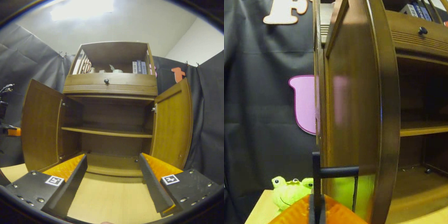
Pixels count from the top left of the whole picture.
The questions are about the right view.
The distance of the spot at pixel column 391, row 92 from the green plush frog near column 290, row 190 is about 420 mm.
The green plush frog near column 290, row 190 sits 405 mm from the camera.
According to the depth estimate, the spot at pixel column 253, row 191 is 606 mm from the camera.
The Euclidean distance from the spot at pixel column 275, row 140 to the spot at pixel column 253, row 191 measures 292 mm.
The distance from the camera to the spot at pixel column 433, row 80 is 680 mm.
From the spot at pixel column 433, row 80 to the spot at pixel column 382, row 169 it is 738 mm.
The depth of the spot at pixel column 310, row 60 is 690 mm.
